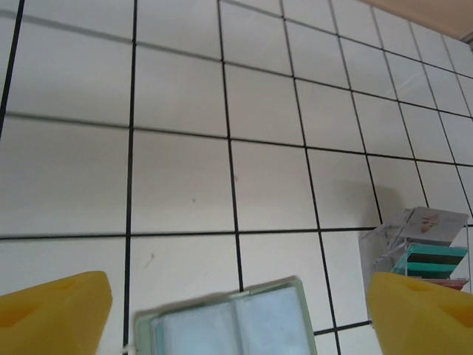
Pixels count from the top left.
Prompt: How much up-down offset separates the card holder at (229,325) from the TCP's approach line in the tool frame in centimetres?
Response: 15.0 down

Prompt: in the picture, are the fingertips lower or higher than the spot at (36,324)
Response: higher

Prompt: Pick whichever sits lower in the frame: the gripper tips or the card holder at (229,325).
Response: the card holder at (229,325)

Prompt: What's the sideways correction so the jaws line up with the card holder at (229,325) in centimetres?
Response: 0.7 to the left

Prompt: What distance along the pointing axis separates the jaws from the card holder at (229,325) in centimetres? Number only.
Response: 9.8

